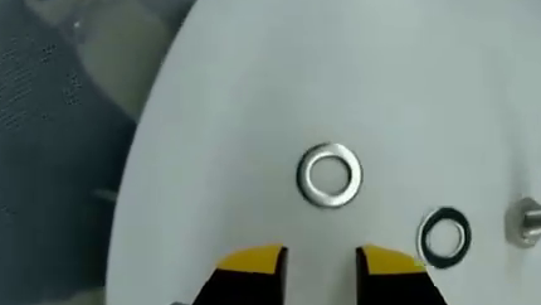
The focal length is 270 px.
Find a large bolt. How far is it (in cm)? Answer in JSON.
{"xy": [531, 219], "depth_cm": 11.0}
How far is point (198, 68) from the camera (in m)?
0.175
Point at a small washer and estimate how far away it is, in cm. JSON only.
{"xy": [447, 213], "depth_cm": 13.2}
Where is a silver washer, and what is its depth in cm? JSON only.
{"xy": [326, 150], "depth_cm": 14.8}
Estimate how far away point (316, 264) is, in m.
0.126
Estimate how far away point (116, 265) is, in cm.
12.3
